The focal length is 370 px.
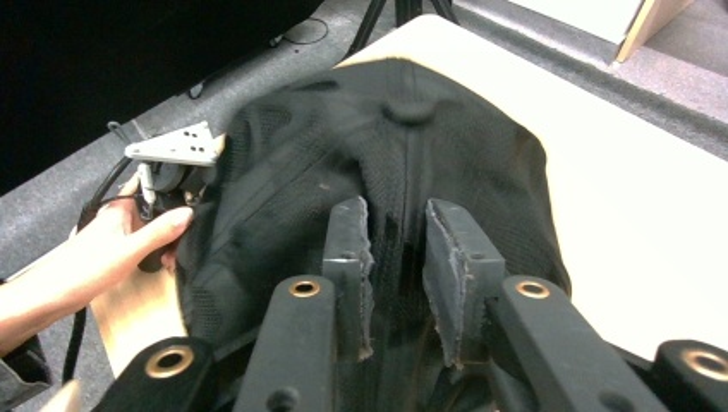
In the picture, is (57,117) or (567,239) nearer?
(567,239)

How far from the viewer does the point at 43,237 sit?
4.262 feet

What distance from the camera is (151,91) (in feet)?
4.676

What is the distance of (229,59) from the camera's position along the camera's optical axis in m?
1.557

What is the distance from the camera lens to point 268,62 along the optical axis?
164.4 cm

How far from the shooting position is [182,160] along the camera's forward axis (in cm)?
30.5

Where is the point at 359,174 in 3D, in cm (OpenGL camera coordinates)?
(-0.1, 1.1, -12.6)

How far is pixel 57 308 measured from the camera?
30.2 cm

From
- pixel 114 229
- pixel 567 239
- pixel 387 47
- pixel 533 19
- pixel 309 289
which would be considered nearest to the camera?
pixel 309 289

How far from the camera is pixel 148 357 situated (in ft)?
0.186

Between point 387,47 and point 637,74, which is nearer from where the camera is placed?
point 387,47

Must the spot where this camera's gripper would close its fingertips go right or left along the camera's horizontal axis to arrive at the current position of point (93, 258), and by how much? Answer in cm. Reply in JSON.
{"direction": "left", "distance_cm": 23.2}

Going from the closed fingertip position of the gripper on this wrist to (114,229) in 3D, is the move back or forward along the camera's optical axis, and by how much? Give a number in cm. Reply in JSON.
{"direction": "forward", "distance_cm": 20.7}

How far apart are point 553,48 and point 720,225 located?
1.260 metres

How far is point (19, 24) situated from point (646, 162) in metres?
1.497

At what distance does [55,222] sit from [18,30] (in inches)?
25.06

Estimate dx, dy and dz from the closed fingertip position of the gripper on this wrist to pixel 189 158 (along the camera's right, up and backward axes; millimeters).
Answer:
(-153, 45, -196)

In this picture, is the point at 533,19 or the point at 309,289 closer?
the point at 309,289

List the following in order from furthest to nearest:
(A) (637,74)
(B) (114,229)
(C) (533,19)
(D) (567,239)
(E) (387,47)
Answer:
(C) (533,19) > (A) (637,74) > (E) (387,47) > (D) (567,239) > (B) (114,229)

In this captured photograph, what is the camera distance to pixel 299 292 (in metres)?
0.070

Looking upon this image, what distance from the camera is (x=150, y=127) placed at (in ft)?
4.940

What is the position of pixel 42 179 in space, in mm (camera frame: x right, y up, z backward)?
(-1262, 103, -1455)

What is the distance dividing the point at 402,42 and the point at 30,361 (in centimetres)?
57.7

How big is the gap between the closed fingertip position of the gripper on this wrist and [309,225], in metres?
0.028

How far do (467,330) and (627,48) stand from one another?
156.5 cm

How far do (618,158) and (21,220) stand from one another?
70.89 inches

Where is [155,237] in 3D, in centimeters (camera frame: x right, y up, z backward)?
(-17.6, -2.7, -31.5)
